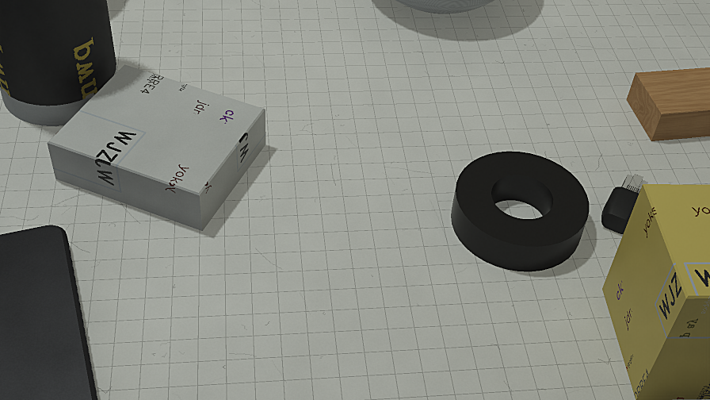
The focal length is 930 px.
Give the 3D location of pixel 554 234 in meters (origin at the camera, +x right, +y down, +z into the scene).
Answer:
(0.099, 0.017, 0.462)

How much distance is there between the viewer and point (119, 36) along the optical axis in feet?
1.93

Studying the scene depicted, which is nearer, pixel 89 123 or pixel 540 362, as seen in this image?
pixel 540 362

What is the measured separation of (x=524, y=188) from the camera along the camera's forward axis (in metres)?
0.50

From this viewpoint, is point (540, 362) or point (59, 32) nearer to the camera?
point (540, 362)

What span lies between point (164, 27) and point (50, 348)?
259 millimetres

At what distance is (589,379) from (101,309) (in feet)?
0.75

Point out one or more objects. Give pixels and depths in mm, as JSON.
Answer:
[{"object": "box", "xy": [159, 146], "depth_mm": 478}, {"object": "plug", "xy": [621, 204], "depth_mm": 488}]

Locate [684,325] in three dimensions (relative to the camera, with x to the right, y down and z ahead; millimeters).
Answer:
(134, 51, 380)

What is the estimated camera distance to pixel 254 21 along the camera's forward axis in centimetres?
60.7

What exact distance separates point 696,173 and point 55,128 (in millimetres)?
363

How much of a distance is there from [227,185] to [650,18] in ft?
1.07

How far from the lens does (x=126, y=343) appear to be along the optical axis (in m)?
0.42

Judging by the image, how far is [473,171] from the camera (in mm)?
491

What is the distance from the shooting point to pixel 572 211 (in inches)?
18.67

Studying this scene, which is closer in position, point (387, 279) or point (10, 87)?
point (387, 279)

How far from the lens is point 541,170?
49.5cm

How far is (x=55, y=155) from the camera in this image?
1.578 ft
